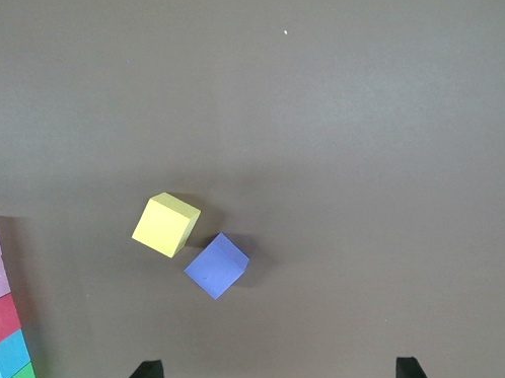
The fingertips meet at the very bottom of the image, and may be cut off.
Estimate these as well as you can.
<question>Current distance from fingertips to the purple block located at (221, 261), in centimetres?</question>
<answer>38.8 cm, roughly.</answer>
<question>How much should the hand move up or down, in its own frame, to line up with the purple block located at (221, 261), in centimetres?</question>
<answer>It's 3.8 cm down.</answer>
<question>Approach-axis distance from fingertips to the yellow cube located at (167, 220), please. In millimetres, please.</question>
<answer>365 mm ahead.</answer>
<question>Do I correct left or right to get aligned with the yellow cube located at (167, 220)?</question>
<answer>That's left.</answer>
